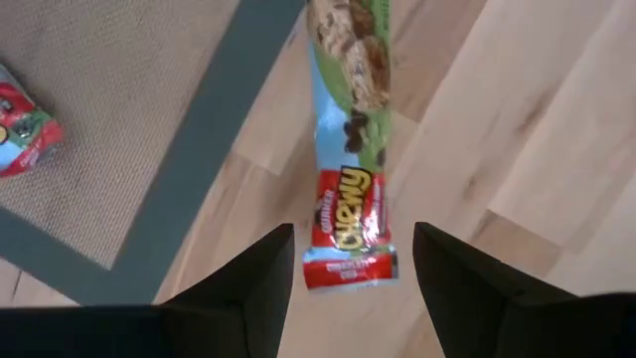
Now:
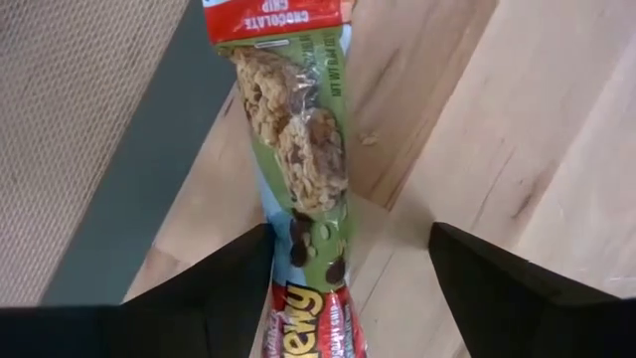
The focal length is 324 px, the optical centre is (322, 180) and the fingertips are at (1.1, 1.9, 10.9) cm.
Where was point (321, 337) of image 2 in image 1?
[366, 208]
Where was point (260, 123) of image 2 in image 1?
[330, 44]
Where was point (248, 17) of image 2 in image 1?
out of view
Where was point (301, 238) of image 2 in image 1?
[357, 131]
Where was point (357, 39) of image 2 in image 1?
out of view
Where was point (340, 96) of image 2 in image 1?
[387, 30]
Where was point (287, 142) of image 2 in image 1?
[352, 58]
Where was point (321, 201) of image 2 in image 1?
[375, 104]
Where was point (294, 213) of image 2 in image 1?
[352, 113]
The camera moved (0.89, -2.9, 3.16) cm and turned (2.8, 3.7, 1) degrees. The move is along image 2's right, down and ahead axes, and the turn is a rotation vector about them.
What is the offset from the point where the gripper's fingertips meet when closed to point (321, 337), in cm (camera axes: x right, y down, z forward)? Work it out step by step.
Same point in image 1: (366, 208)
Lens distortion: small
Corrected for the turn = (366, 208) rotated by (-2.8, -3.7, -1) degrees = (346, 223)
Shift in y = 223 − 337 = -114 px
Pixels from centre = 223 − 180 = 43 px
Depth = (focal length × move down − pixels from centre × move ahead) ÷ shift = (324 × (-2.9) − 43 × 3.16) ÷ (-114) = (-939.6 − 135.88) ÷ (-114) = -1075.48 ÷ (-114) = 9.4 cm
Right of the camera = (x − centre x) × depth ÷ focal length = (321 − 322) × 9.4 ÷ 324 = 0.0 cm
Down from the camera = (y − centre y) × depth ÷ focal length = (337 − 180) × 9.4 ÷ 324 = 4.6 cm
From the fingertips = (right, down, depth) − fingertips = (0.0, 4.6, 9.4) − (1.1, 1.9, 10.9) = (-1.1, 2.7, -1.5) cm
Would the fingertips close on that exact spot? no
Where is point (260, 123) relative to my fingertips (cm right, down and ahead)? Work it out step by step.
Same point in image 1: (330, 44)
Lens distortion: small
Corrected for the turn = (330, 44) rotated by (-2.8, -3.7, -1) degrees = (307, 62)
Shift in y = 62 − 123 = -61 px
Pixels from centre = 62 − 180 = -118 px
Depth = (focal length × move down − pixels from centre × move ahead) ÷ shift = (324 × (-2.9) − (-118) × 3.16) ÷ (-61) = (-939.6 − (-372.88)) ÷ (-61) = -566.72 ÷ (-61) = 9.3 cm
Right of the camera = (x − centre x) × depth ÷ focal length = (260 − 322) × 9.3 ÷ 324 = -1.8 cm
Down from the camera = (y − centre y) × depth ÷ focal length = (123 − 180) × 9.3 ÷ 324 = -1.6 cm
From the fingertips = (right, down, depth) − fingertips = (-1.8, -1.6, 9.3) − (1.1, 1.9, 10.9) = (-2.9, -3.5, -1.6) cm
Would the fingertips close on that exact spot? no
